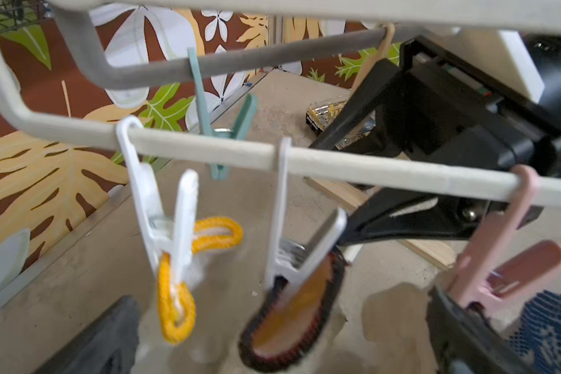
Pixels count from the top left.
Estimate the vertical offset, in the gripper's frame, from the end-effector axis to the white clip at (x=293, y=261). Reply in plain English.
You'd move 2.3cm down.
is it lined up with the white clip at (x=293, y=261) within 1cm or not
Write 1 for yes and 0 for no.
0
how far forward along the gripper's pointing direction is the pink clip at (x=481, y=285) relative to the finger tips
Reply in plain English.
Approximately 2.1cm.
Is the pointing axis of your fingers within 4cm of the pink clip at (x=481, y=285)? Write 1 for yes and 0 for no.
0
